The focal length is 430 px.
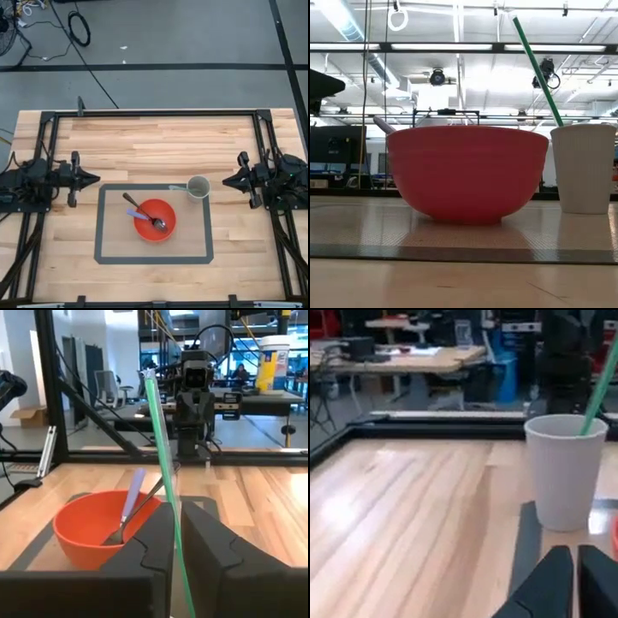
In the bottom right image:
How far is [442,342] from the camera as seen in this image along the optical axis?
2609 millimetres

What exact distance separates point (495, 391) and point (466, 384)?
1.707 ft

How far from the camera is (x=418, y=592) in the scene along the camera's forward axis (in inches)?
14.74

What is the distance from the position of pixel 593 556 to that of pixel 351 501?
49.3 centimetres

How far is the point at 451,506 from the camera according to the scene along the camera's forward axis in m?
0.524

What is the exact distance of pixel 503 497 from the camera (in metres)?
0.537

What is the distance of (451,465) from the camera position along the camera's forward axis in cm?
64.7

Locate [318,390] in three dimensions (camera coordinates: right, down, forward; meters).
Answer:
(-0.699, -0.358, 2.281)

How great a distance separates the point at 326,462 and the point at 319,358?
1.564 m

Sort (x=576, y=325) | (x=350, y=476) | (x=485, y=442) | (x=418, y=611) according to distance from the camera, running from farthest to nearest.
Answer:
(x=485, y=442) → (x=350, y=476) → (x=576, y=325) → (x=418, y=611)

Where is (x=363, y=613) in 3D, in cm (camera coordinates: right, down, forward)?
(-8.0, 12.1, 35.6)

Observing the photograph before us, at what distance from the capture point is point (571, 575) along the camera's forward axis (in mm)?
83

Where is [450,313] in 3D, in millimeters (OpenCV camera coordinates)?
(-62, -856, 2550)

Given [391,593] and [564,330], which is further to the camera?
[564,330]

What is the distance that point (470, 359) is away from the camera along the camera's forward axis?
217.0 centimetres

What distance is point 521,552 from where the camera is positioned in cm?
41.7

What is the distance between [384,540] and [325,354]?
1856 mm

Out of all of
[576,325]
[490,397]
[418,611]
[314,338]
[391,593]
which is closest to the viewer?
[418,611]

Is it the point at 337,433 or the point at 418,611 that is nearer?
the point at 418,611

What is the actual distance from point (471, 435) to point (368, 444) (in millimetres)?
174

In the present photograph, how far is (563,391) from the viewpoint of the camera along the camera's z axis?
2.271ft

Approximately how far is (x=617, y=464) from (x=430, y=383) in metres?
2.109
